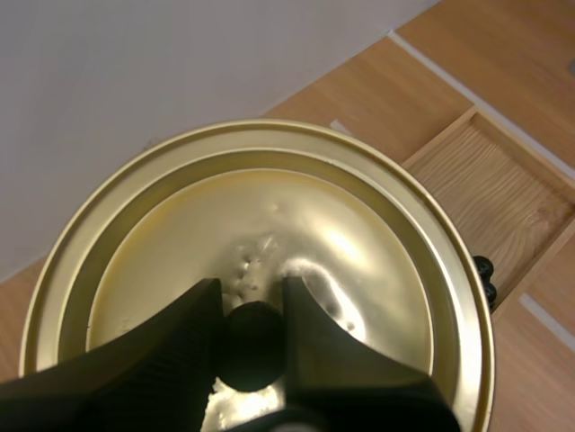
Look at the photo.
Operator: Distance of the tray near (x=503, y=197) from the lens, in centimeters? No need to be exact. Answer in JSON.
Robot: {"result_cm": 36}
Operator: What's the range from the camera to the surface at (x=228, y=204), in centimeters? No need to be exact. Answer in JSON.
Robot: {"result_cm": 15}
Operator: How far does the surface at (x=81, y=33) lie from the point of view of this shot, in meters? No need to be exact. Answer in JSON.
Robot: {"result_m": 0.20}
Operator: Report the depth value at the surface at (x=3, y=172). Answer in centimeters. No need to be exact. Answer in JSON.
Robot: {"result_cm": 23}
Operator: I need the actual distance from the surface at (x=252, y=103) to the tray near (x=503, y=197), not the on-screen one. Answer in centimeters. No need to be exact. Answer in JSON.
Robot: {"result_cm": 28}
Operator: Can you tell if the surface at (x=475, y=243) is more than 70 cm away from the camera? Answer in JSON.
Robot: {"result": false}
